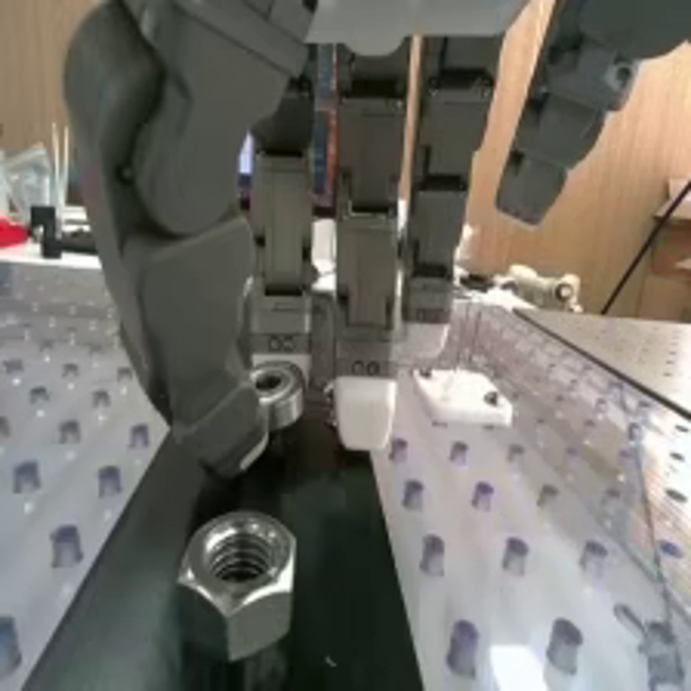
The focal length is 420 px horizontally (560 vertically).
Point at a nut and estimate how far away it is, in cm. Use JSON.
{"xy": [235, 572], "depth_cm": 7.8}
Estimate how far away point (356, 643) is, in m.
0.083
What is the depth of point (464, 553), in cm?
11.8
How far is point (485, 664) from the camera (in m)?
0.090
